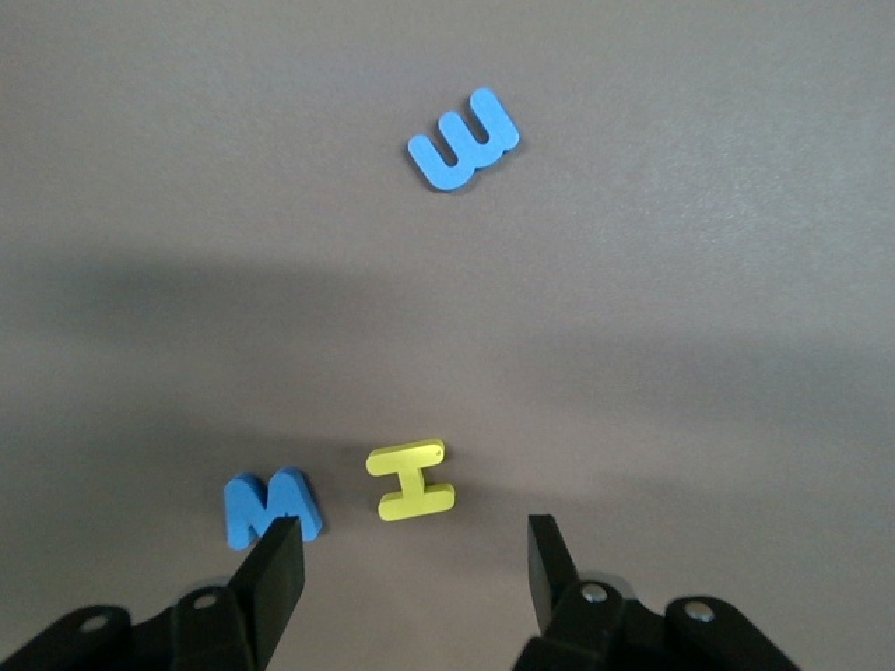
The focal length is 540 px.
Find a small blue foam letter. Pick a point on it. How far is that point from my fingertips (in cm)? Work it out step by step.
Where the fingertips would meet: at (414, 534), depth ≈ 16.4 cm
Small blue foam letter: at (253, 503), depth ≈ 22.0 cm
Ahead = object depth - fingertip depth = 22.0 - 16.4 = 5.6 cm
Right of the fingertips ≈ -7.0 cm
Down from the fingertips ≈ 0.8 cm
Distance = √(ahead² + right² + down²) = √(5.6² + (-7.0)² + 0.8²) = 9.0 cm
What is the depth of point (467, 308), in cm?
21.4
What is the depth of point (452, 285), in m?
0.213
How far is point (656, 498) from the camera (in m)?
0.226
